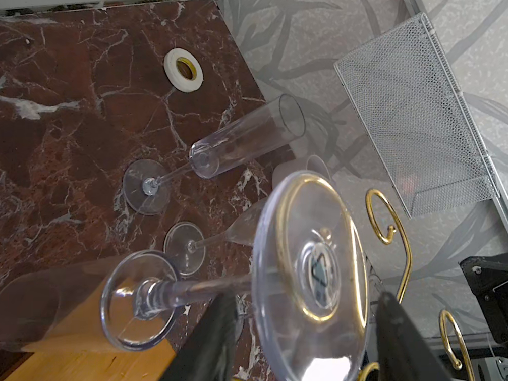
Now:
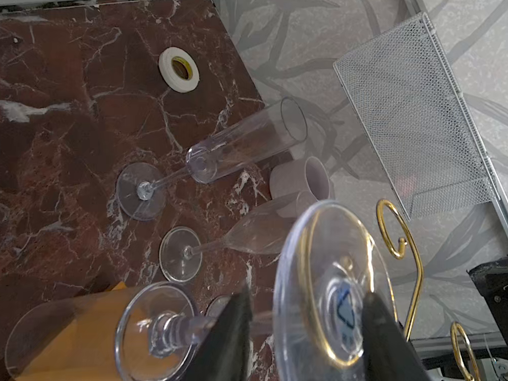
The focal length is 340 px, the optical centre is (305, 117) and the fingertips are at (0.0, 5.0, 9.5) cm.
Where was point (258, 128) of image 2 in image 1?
[260, 125]
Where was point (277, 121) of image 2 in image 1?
[277, 117]
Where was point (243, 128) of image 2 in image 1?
[245, 125]
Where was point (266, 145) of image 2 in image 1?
[266, 141]
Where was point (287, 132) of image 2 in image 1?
[286, 128]
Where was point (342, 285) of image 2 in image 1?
[317, 248]
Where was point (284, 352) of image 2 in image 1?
[262, 310]
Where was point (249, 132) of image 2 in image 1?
[251, 129]
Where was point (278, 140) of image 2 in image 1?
[278, 135]
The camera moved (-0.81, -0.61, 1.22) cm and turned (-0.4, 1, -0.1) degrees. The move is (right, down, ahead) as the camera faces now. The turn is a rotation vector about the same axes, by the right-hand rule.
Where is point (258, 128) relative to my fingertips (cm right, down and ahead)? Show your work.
In image 1: (260, 125)
Lens distortion: small
Without the rotation = (260, 125) rotated by (0.4, -1, 0.1) degrees = (254, 123)
Shift in y = 123 - 128 = -5 px, too small to triangulate
Estimated depth ≈ 33.8 cm
Right of the camera = (x - centre x) × depth / focal length = (258 - 305) × 33.8 / 340 = -4.7 cm
Down from the camera = (y - centre y) × depth / focal length = (128 - 117) × 33.8 / 340 = 1.1 cm
Offset = (right, down, depth) - fingertips = (-4.7, 1.1, 33.8) - (0.0, 5.0, 9.5) = (-4.7, -3.9, 24.3) cm
If I closed now, would that point be between the fingertips? no
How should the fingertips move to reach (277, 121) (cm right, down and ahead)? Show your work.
In image 1: (277, 117)
Lens distortion: small
Without the rotation = (277, 117) rotated by (0.4, -1, 0.1) degrees = (271, 115)
Shift in x = 271 - 277 = -6 px, too small to triangulate
Estimated depth ≈ 32.6 cm
Right of the camera = (x - centre x) × depth / focal length = (277 - 305) × 32.6 / 340 = -2.7 cm
Down from the camera = (y - centre y) × depth / focal length = (121 - 117) × 32.6 / 340 = 0.4 cm
Offset = (right, down, depth) - fingertips = (-2.7, 0.4, 32.6) - (0.0, 5.0, 9.5) = (-2.7, -4.6, 23.1) cm
If I closed now, would that point be between the fingertips? no
